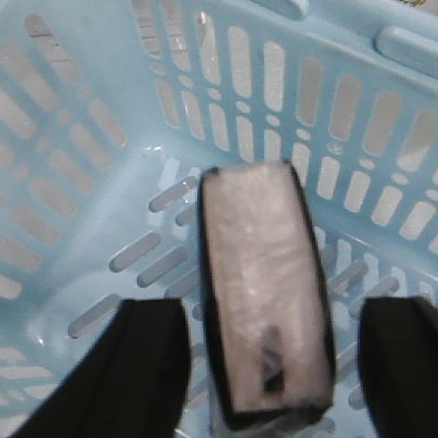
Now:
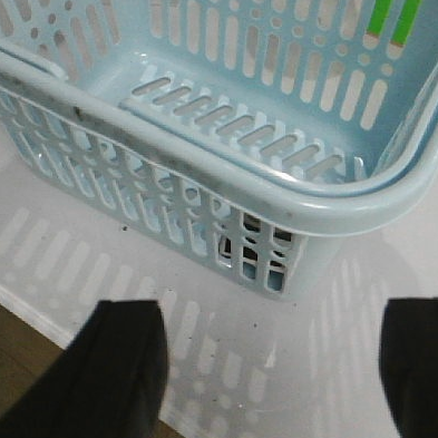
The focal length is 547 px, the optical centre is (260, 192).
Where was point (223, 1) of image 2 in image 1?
[257, 114]
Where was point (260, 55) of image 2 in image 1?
[312, 170]
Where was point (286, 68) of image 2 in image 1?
[352, 190]
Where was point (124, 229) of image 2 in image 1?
hidden
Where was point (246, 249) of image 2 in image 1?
out of view
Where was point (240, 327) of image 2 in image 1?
out of view
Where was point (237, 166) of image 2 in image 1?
out of view
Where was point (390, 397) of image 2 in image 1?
on the gripper
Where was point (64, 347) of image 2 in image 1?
out of view
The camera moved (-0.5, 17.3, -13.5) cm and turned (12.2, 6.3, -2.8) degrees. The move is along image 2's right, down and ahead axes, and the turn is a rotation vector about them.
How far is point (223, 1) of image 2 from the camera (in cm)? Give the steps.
Same point in image 1: (257, 114)
Lens distortion: small
Corrected for the turn = (257, 114) rotated by (-12.2, -6.3, 2.8) degrees = (198, 229)
Parallax in y = 229 − 1 = 228 px
Pixels from centre = 229 − 192 = 37 px
Depth = (focal length × move down − pixels from centre × move ahead) ÷ parallax = (547 × 17.3 − 37 × (-13.5)) ÷ 228 = (9463.1 − (-499.5)) ÷ 228 = 9962.6 ÷ 228 = 43.7 cm
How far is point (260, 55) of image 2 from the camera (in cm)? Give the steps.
Same point in image 1: (312, 170)
Lens distortion: small
Corrected for the turn = (312, 170) rotated by (-12.2, -6.3, 2.8) degrees = (250, 288)
Parallax in y = 288 − 55 = 233 px
Pixels from centre = 288 − 192 = 96 px
Depth = (focal length × move down − pixels from centre × move ahead) ÷ parallax = (547 × 17.3 − 96 × (-13.5)) ÷ 233 = (9463.1 − (-1296)) ÷ 233 = 10759.1 ÷ 233 = 46.2 cm
